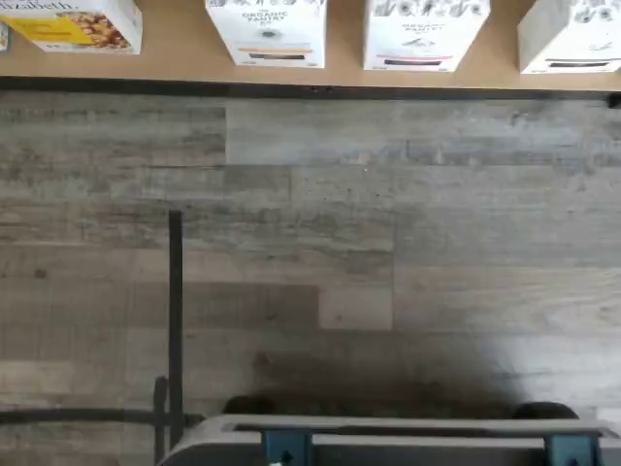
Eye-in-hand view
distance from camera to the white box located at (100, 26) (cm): 69
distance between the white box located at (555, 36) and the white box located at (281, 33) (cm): 30
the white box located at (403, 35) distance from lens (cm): 64
